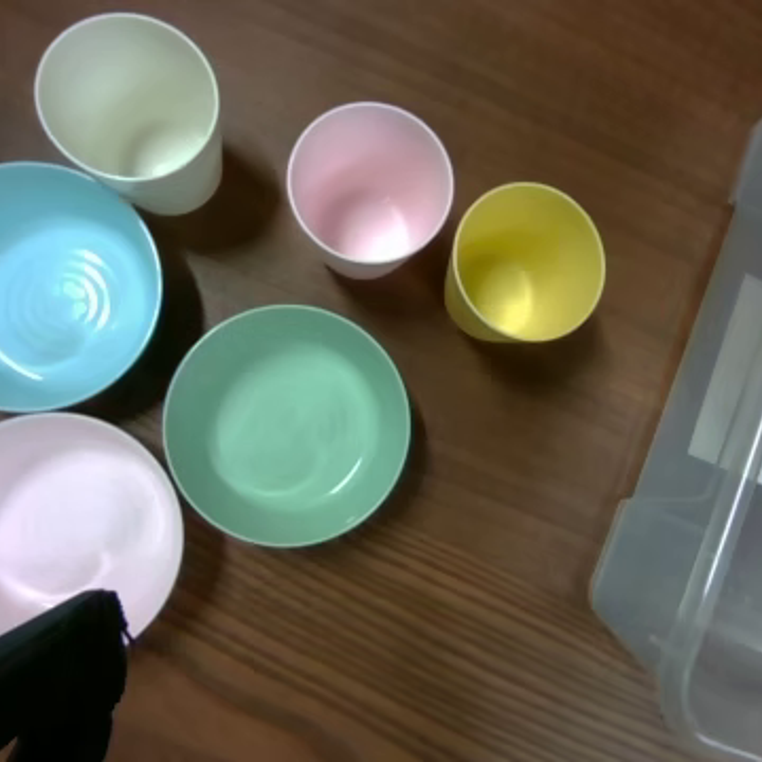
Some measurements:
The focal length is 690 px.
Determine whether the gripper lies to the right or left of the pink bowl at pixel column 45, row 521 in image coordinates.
Right.
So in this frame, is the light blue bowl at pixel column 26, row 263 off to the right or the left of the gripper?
Left.
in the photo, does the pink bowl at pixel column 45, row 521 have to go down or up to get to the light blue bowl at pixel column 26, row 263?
Up.
